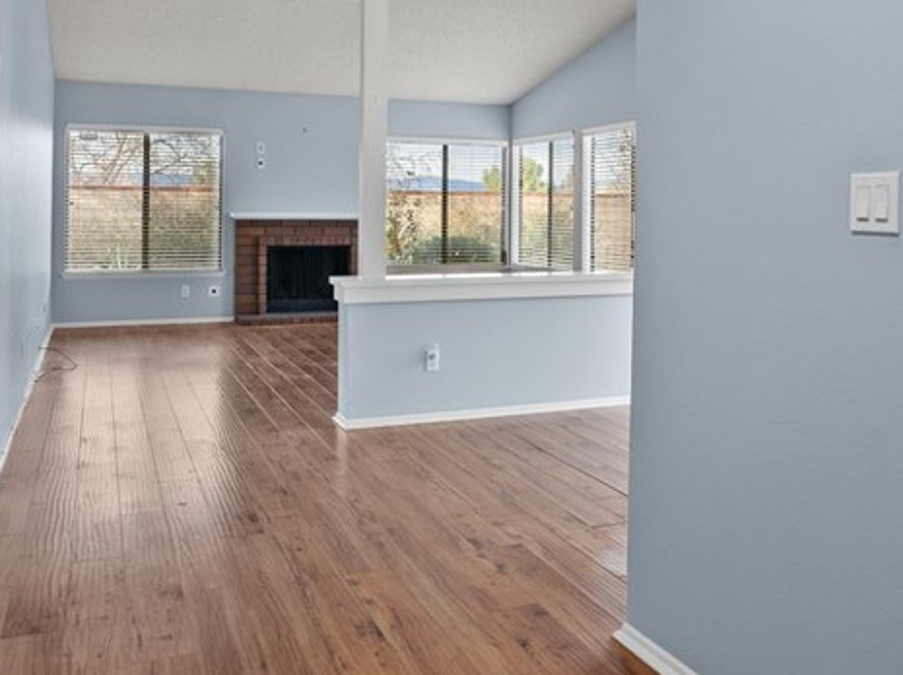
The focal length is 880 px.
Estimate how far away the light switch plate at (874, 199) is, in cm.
168.9
